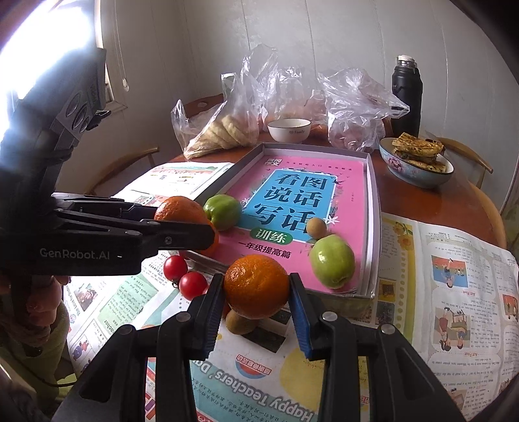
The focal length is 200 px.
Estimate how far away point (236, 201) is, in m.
0.24
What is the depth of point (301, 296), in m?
0.09
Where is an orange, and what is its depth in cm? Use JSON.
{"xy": [256, 286], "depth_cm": 9.8}
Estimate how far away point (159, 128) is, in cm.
102.6
